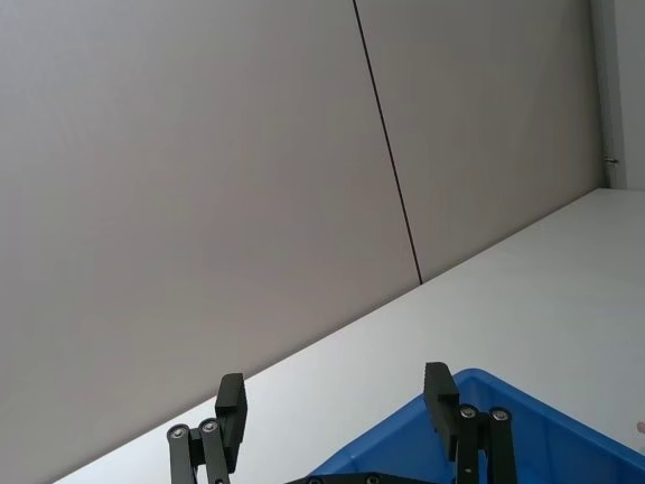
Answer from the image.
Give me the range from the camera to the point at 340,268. About 23.3 inches.
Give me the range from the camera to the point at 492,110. About 26.2 inches.
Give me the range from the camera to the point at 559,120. About 28.7 inches.
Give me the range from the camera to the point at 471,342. About 19.7 inches.
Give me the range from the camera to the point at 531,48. About 26.5 inches.
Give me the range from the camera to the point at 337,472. About 11.7 inches.
